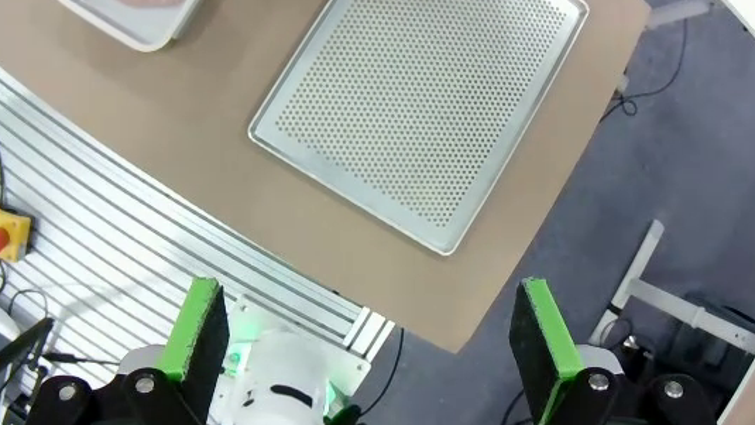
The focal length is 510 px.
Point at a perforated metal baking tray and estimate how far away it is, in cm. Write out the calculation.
Pixel: (404, 102)
Endpoints: (325, 7), (523, 128)
Size in pixels = √((523 - 325)² + (128 - 7)²) = 232 px
Real size ≈ 30.6 cm
Distance from the camera = focal length × real size / size in pixels = 510 × 30.6 / 232 = 67.3 cm
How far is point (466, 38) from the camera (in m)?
0.655
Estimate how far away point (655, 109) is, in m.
1.674
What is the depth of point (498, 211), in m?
0.668
